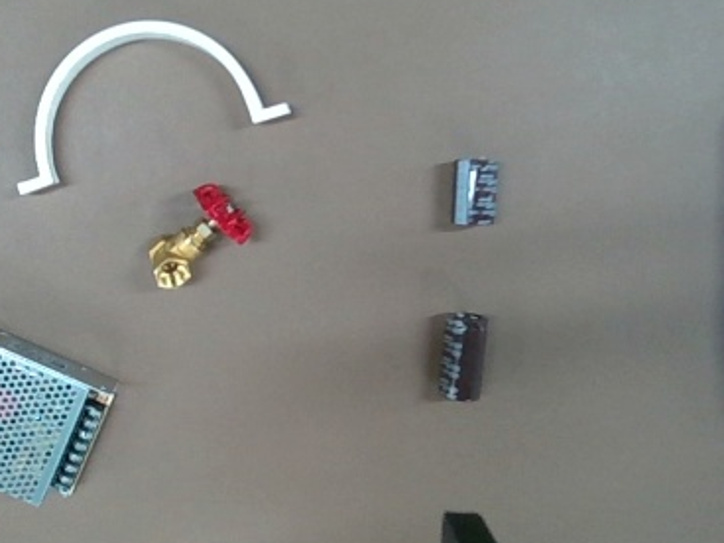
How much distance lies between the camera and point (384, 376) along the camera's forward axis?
58.8 centimetres

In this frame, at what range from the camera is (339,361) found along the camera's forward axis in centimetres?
58.2

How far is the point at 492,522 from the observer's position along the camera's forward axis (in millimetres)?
615

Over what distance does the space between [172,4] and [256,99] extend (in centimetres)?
9.4

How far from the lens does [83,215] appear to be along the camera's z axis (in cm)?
54.1

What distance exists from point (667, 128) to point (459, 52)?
0.549 feet

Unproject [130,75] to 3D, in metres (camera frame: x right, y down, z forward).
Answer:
(-0.167, -0.142, 0.534)

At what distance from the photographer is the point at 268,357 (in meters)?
0.573

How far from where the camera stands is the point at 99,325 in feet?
1.810

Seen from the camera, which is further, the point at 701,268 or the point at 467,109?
the point at 701,268

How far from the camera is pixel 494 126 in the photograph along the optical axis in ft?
1.896

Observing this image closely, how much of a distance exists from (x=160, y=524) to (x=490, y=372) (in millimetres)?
280

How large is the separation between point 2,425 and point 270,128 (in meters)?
0.288

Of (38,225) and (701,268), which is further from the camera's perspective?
(701,268)

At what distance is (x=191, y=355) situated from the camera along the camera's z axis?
564 mm

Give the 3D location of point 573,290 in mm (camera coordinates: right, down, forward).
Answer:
(158, 14, 602)

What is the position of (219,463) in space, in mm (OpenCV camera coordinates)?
(-110, 147, 577)

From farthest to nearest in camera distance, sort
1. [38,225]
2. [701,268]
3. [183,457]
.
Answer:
[701,268], [183,457], [38,225]

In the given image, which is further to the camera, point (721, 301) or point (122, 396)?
point (721, 301)

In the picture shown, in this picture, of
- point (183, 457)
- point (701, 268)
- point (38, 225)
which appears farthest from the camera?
point (701, 268)

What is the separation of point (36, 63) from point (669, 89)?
0.466m

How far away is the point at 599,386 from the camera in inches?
24.16
